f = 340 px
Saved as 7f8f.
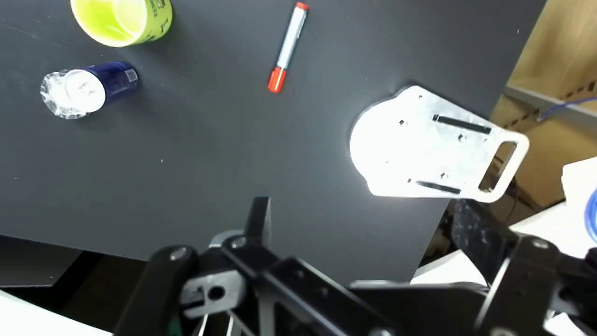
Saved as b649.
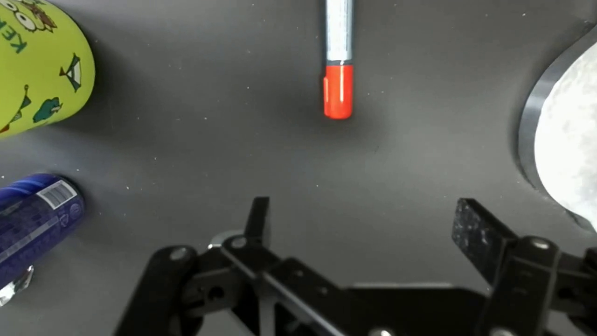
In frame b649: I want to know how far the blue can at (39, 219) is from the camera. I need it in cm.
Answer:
about 22.3 cm
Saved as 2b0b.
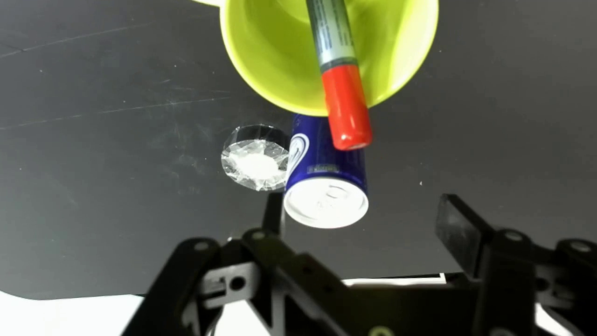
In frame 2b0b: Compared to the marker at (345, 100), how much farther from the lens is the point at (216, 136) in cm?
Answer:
about 16.6 cm
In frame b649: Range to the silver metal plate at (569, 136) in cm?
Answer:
about 24.1 cm
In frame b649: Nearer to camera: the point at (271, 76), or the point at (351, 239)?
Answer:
the point at (271, 76)
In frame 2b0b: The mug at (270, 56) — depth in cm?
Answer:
about 17.2 cm
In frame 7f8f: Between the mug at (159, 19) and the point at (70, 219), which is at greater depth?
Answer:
the point at (70, 219)
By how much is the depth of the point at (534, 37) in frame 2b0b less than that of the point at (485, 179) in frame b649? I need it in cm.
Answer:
4.2 cm
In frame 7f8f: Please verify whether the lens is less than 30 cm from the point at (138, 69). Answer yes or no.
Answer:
no
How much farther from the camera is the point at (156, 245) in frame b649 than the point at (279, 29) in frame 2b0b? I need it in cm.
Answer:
9.2 cm
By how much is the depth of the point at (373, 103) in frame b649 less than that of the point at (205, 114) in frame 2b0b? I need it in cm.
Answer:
4.8 cm
